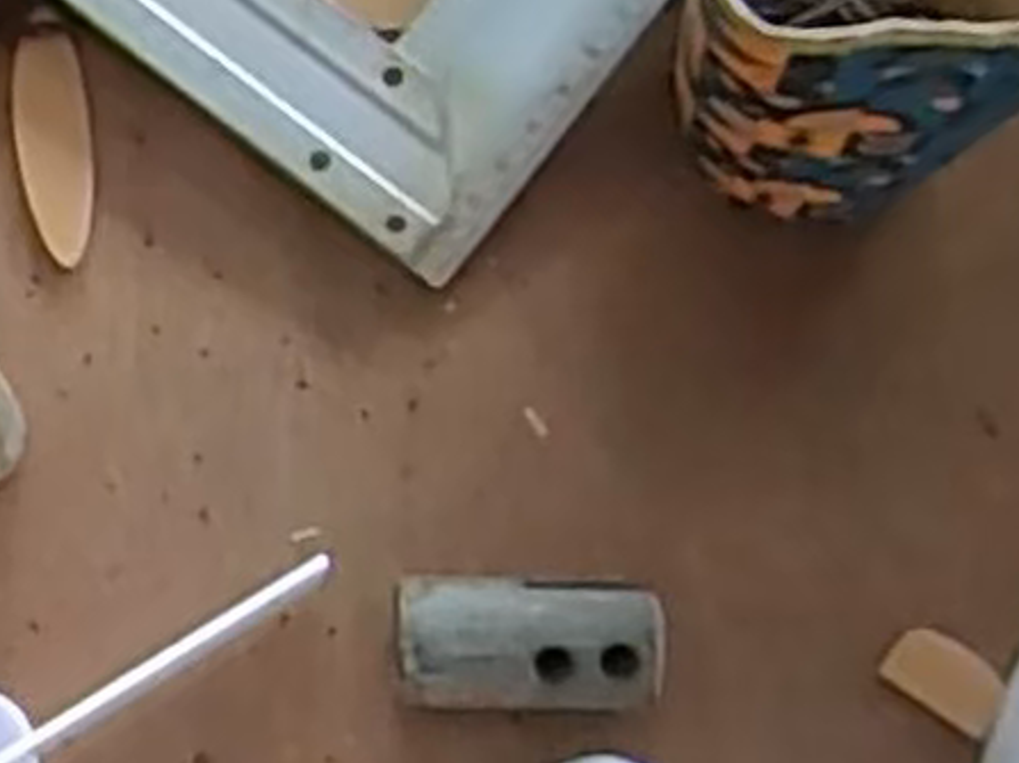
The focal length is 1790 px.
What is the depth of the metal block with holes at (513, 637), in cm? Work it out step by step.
Edges: (394, 640), (665, 645)
True size ≈ 5.3 cm
Size in pixels = √((665 - 394)² + (645 - 640)²) = 271 px
Distance = focal length × true size / size in pixels = 1790 × 5.3 / 271 = 35.0 cm
